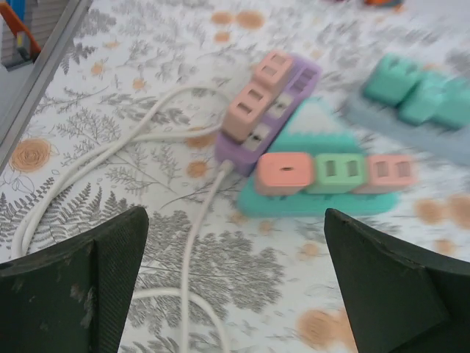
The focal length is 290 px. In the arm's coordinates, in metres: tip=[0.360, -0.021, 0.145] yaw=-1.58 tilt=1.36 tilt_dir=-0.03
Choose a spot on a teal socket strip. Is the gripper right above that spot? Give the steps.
Teal socket strip: pixel (308, 202)
Spot straight below the gripper: (224, 264)
Offset right in the picture ≈ 0.076 m
Offset up in the picture ≈ 0.052 m
Picture right, in the arm's axes = (cos(yaw), sin(yaw)) = (cos(-1.58), sin(-1.58)) = (-0.009, -1.000)
Picture up, in the arm's axes = (-sin(yaw), cos(yaw)) = (1.000, -0.009)
Move = offset right × picture right + offset up × picture up = 0.076 × (-0.009, -1.000) + 0.052 × (1.000, -0.009) = (0.051, -0.076) m
Target = tip + move = (0.360, -0.021) + (0.051, -0.076) = (0.411, -0.097) m
Distance to move = √(0.051² + (-0.076)²) = 0.092 m
Lined up (within 0.02 m)? 0.092 ≥ 0.02, so no
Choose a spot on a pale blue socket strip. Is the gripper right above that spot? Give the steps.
Pale blue socket strip: pixel (382, 121)
Spot straight below the gripper: (224, 264)
Offset right in the picture ≈ 0.174 m
Offset up in the picture ≈ 0.154 m
Picture right, in the arm's axes = (cos(yaw), sin(yaw)) = (cos(-1.58), sin(-1.58)) = (-0.009, -1.000)
Picture up, in the arm's axes = (-sin(yaw), cos(yaw)) = (1.000, -0.009)
Move = offset right × picture right + offset up × picture up = 0.174 × (-0.009, -1.000) + 0.154 × (1.000, -0.009) = (0.152, -0.175) m
Target = tip + move = (0.360, -0.021) + (0.152, -0.175) = (0.512, -0.196) m
Distance to move = √(0.152² + (-0.175)²) = 0.232 m
Lined up (within 0.02 m)? 0.232 ≥ 0.02, so no
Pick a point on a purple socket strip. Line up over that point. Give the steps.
Purple socket strip: pixel (290, 91)
Spot straight below the gripper: (224, 264)
Offset right in the picture ≈ 0.068 m
Offset up in the picture ≈ 0.181 m
Picture right, in the arm's axes = (cos(yaw), sin(yaw)) = (cos(-1.58), sin(-1.58)) = (-0.009, -1.000)
Picture up, in the arm's axes = (-sin(yaw), cos(yaw)) = (1.000, -0.009)
Move = offset right × picture right + offset up × picture up = 0.068 × (-0.009, -1.000) + 0.181 × (1.000, -0.009) = (0.180, -0.070) m
Target = tip + move = (0.360, -0.021) + (0.180, -0.070) = (0.540, -0.091) m
Distance to move = √(0.180² + (-0.070)²) = 0.193 m
Lined up already (within 0.02 m)? 0.193 ≥ 0.02, so no
